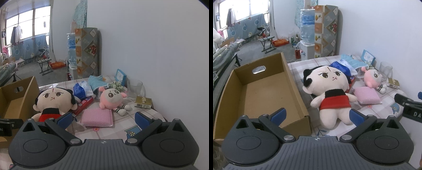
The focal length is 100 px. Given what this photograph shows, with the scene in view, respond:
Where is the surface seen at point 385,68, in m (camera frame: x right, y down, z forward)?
(0.340, -0.090, 0.400)

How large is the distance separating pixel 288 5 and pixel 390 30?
2.333 metres

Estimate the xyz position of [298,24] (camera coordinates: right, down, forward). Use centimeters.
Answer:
(-44.6, -137.3, 186.1)

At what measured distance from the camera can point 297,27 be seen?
1.981 metres

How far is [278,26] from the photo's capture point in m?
1.948

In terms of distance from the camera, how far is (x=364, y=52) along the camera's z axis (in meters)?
0.584

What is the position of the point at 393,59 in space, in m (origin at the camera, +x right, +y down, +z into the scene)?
(0.410, -0.144, 0.402)

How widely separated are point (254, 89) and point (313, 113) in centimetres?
31.7

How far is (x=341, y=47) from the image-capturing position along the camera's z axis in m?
0.839

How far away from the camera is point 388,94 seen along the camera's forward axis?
361mm

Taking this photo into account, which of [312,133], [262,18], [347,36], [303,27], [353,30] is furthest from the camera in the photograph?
[262,18]

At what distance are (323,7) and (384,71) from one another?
0.619 m

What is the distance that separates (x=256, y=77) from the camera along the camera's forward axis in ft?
1.427

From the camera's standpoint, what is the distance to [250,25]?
2.360 metres

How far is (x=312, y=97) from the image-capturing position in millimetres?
340

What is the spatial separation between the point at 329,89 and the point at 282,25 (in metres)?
2.430

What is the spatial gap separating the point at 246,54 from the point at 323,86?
2.473 meters

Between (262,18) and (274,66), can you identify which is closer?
(274,66)

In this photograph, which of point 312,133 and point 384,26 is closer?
point 312,133

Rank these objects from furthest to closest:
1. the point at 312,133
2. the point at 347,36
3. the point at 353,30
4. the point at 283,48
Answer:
the point at 283,48
the point at 347,36
the point at 353,30
the point at 312,133

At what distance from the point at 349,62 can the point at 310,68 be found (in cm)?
20.6

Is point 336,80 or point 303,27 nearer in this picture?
point 336,80

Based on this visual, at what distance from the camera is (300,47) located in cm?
114.0
